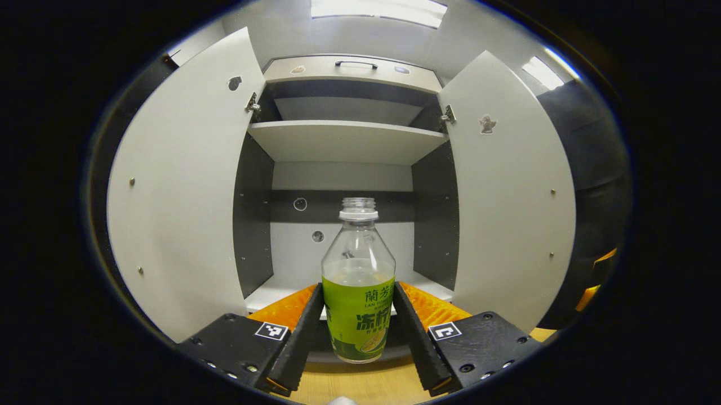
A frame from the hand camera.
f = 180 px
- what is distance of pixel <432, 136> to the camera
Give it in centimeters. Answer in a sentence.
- The z-distance from the camera to pixel <432, 136> is 37.8 centimeters.
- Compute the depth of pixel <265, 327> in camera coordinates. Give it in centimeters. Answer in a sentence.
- From the viewpoint of this photo, pixel <265, 327> is 6.2 centimeters away.
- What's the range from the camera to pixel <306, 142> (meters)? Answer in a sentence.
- The range from the camera to pixel <306, 142> is 0.412 meters.
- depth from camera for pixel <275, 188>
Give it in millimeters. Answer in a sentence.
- In camera coordinates, pixel <275, 188> has a depth of 525 millimeters.
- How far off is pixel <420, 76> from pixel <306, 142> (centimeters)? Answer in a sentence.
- distance from pixel <306, 142> to pixel <420, 76> is roughly 39.1 centimeters
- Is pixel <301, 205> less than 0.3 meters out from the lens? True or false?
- False
